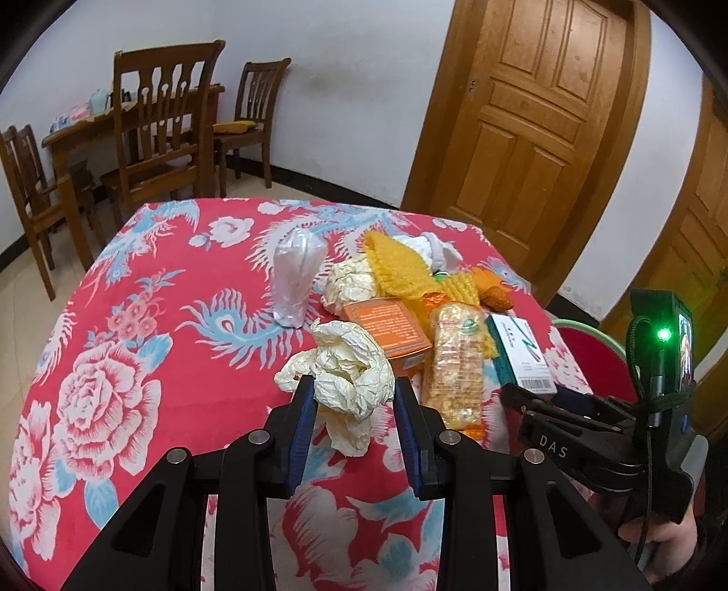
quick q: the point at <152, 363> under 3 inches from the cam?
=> Nope.
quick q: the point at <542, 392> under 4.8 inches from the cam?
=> Nope.
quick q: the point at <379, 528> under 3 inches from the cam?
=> Nope.
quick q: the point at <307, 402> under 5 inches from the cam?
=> Yep.
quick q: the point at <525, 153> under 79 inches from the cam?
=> Yep.
